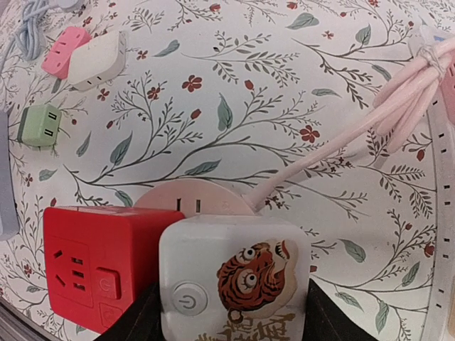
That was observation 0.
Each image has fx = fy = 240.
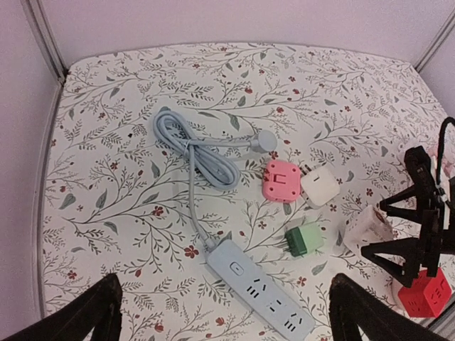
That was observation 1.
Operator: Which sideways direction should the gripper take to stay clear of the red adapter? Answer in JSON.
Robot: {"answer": "left"}
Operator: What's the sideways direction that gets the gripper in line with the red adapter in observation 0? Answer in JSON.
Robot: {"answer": "left"}
